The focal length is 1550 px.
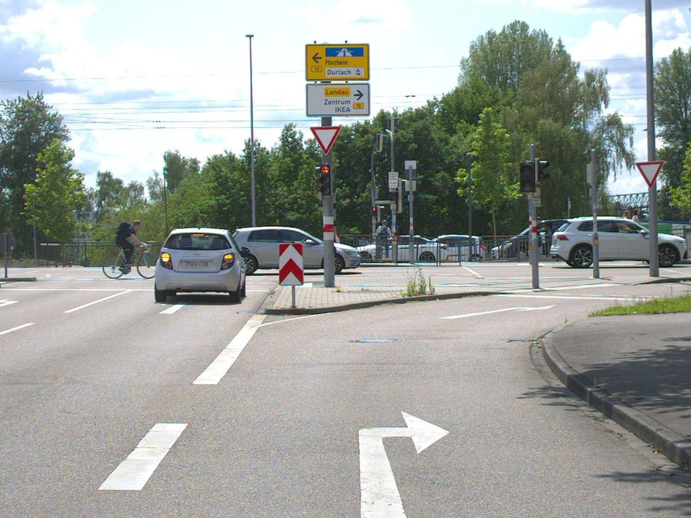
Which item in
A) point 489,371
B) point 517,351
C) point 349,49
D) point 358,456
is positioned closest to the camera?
point 358,456

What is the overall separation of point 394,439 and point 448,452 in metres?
0.63

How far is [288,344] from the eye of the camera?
20.3 meters

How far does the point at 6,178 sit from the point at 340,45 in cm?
947

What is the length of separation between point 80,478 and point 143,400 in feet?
13.9

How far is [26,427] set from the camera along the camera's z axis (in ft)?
38.4

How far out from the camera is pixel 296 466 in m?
9.84

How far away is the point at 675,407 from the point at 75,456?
4.79 meters

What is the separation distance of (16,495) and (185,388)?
5.73 m

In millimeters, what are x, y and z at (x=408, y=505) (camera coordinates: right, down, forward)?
(345, 1350, 8582)

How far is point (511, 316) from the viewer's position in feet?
86.3

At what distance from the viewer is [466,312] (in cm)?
2737

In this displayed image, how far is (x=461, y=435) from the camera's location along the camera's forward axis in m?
11.4

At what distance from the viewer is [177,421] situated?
39.3 ft

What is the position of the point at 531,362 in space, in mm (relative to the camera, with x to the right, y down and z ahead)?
(2082, 1141, 17343)

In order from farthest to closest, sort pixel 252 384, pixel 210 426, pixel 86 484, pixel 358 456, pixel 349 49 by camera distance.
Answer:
pixel 349 49, pixel 252 384, pixel 210 426, pixel 358 456, pixel 86 484

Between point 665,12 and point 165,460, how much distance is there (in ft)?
113

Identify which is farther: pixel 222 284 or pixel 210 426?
pixel 222 284

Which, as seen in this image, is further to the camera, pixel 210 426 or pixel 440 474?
pixel 210 426

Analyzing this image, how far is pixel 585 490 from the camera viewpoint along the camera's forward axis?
9.10m

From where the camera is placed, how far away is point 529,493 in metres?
9.02

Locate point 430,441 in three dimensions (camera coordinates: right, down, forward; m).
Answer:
(0.61, 1.29, 11.09)

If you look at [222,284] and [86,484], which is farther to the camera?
[222,284]
